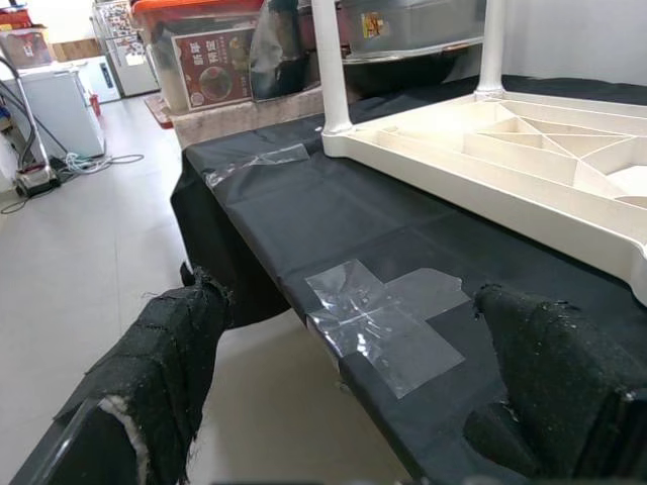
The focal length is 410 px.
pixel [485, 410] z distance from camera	9.0 cm
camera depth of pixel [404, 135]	62.0 cm
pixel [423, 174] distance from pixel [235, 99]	88.8 cm
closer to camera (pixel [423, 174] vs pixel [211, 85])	pixel [423, 174]
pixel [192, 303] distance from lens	8.6 cm
